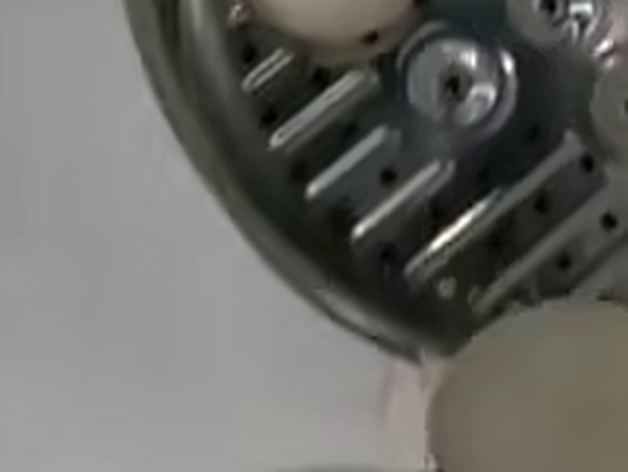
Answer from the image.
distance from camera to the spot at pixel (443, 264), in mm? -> Approximately 368 mm.
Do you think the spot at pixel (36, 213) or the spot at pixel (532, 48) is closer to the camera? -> The spot at pixel (532, 48).
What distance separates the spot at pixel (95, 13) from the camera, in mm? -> Approximately 551 mm.
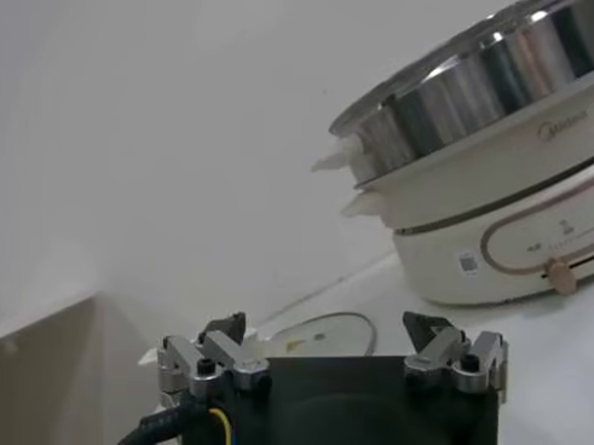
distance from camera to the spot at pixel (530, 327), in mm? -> Approximately 300 mm.
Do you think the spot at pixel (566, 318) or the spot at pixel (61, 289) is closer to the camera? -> The spot at pixel (566, 318).
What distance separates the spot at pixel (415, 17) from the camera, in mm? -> Approximately 714 mm.
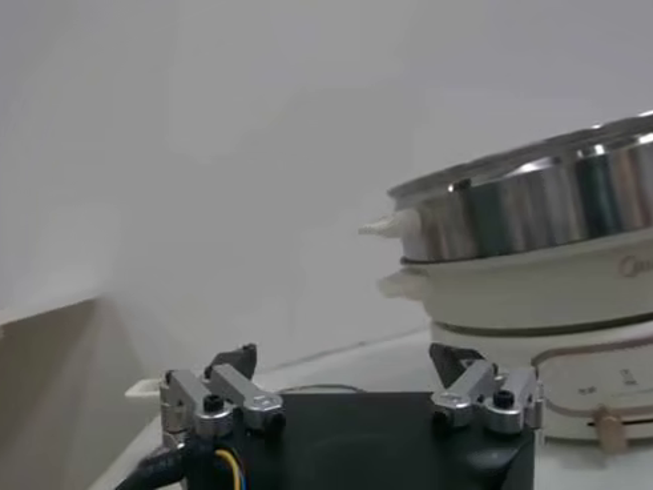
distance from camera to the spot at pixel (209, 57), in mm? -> Approximately 705 mm.
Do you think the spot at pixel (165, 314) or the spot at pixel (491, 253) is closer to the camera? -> The spot at pixel (491, 253).
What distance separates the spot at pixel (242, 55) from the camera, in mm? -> Approximately 705 mm.
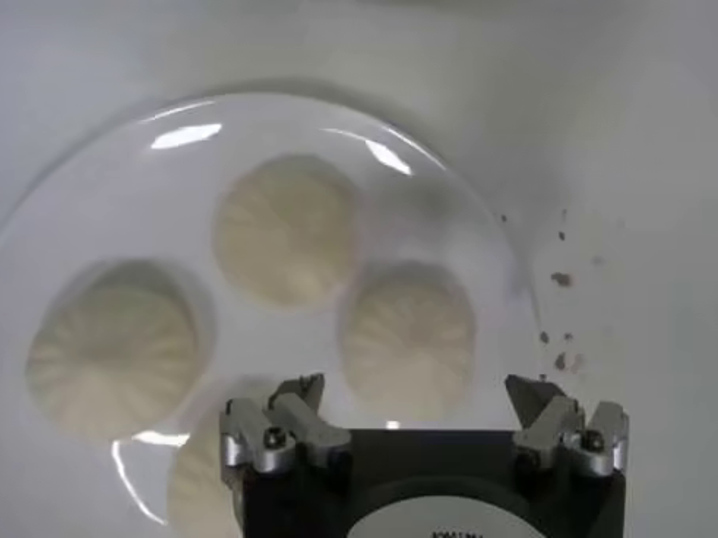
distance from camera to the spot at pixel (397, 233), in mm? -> Approximately 301 mm.
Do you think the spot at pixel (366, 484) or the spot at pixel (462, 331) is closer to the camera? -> The spot at pixel (366, 484).
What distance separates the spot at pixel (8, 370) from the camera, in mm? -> Approximately 264 mm.
